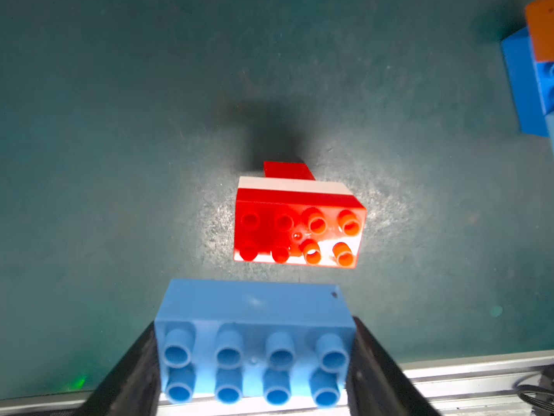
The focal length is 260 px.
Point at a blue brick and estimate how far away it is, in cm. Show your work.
Pixel: (250, 339)
Endpoints: (157, 340), (351, 345)
Apparent size = √((351 − 157)² + (345 − 340)²) = 194 px
Real size ≈ 5.9 cm
Distance = focal length × real size / apparent size = 260 × 5.9 / 194 = 7.9 cm
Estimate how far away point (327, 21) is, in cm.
16.3
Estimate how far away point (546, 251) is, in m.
0.211
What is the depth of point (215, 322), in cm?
7.7
